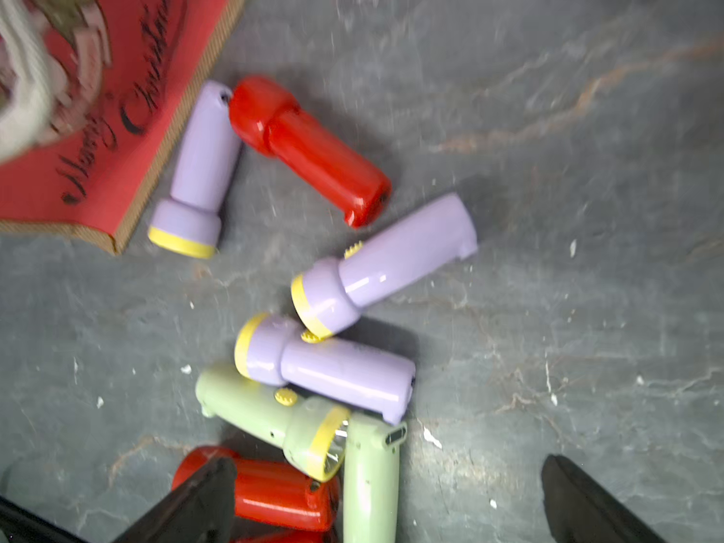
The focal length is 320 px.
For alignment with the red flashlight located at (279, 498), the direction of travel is left.
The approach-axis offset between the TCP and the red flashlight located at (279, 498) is 3 inches.
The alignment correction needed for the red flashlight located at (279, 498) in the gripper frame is 3 inches left and 5 inches down.
